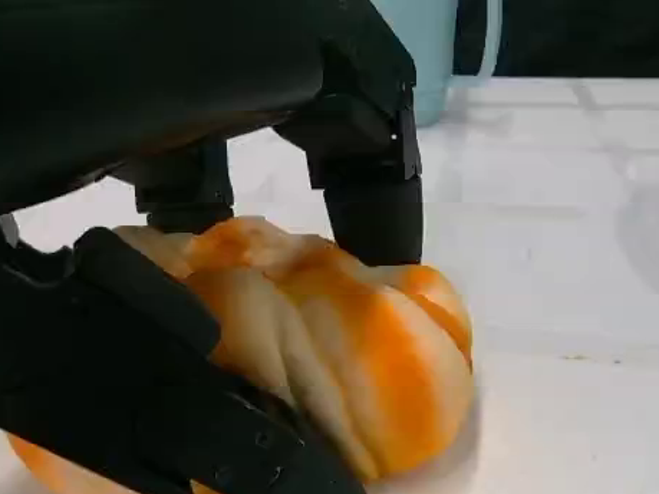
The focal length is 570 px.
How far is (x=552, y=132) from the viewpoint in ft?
1.10

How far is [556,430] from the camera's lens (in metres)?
0.14

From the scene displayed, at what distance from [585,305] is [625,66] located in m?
0.58

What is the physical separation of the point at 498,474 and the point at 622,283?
98mm

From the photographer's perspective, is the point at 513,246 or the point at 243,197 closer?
the point at 513,246

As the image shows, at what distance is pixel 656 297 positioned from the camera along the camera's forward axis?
0.606 feet

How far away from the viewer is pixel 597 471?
129mm

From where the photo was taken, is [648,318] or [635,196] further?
[635,196]

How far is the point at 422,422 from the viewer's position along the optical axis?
0.368 ft

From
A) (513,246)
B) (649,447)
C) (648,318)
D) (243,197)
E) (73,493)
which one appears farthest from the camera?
(243,197)

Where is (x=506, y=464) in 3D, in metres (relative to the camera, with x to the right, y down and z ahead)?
(0.042, 0.051, 0.132)

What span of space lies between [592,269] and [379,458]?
5.04 inches

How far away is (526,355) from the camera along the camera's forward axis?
0.17 m

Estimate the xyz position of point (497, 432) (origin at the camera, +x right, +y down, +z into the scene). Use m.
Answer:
(0.042, 0.047, 0.141)

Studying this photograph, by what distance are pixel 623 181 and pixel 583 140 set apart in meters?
0.06

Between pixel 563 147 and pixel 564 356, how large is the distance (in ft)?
0.60

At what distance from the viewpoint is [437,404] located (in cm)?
11.3

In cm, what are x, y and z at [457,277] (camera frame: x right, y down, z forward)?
(4.6, 1.1, 20.4)

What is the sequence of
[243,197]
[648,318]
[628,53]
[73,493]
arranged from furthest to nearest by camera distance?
1. [628,53]
2. [243,197]
3. [648,318]
4. [73,493]

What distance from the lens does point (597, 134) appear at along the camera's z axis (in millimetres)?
327

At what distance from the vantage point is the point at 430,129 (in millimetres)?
354

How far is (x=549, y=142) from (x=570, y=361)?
19.2cm

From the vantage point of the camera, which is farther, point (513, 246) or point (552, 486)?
point (513, 246)
